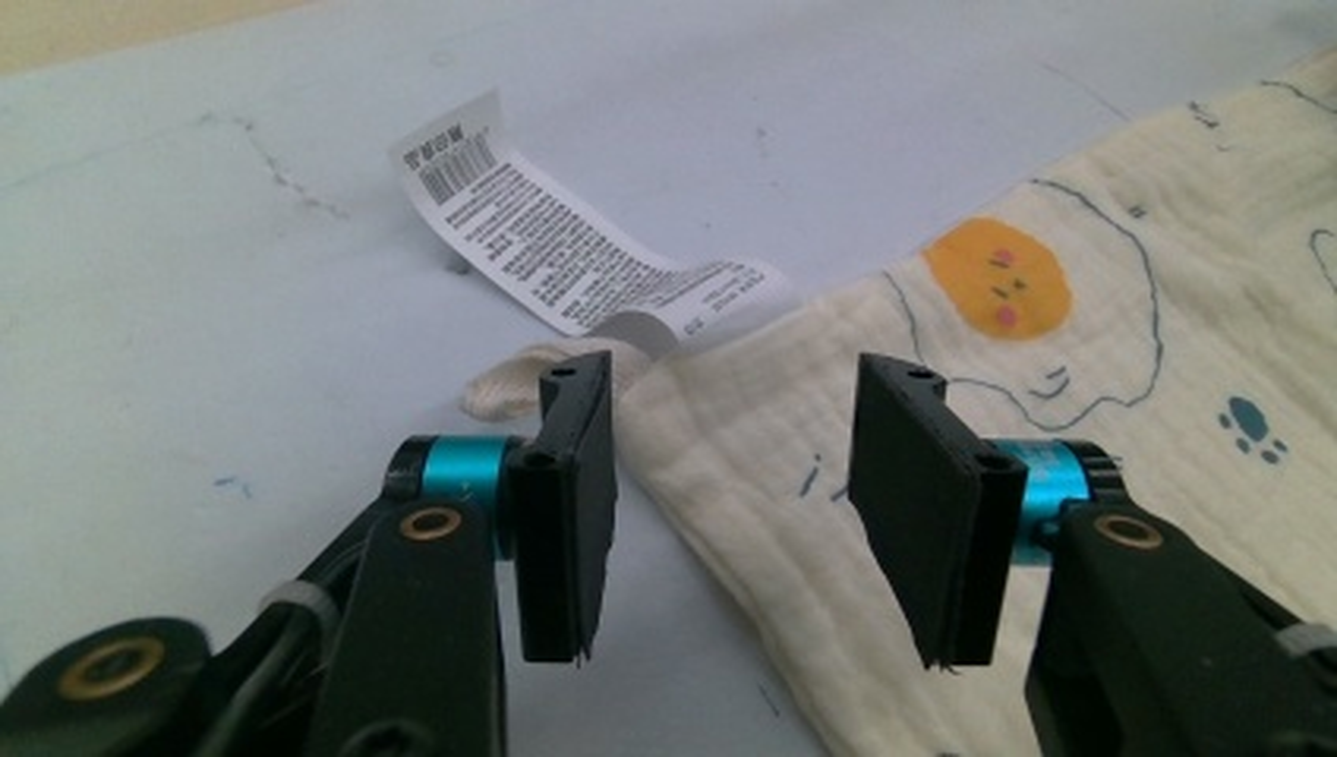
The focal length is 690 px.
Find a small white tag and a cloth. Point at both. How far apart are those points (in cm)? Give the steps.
Small white tag: pixel (597, 285), depth ≈ 14.7 cm
Cloth: pixel (1117, 307), depth ≈ 16.7 cm
Gap in the image plane ≈ 12.5 cm
Depth gap = 16.7 - 14.7 = 2.0 cm
Total distance = √(gap in the image plane² + depth gap²) = √(12.5² + 2.0²) = 12.7 cm
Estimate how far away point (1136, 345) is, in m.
0.162
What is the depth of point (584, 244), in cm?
15.2
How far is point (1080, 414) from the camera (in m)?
0.149
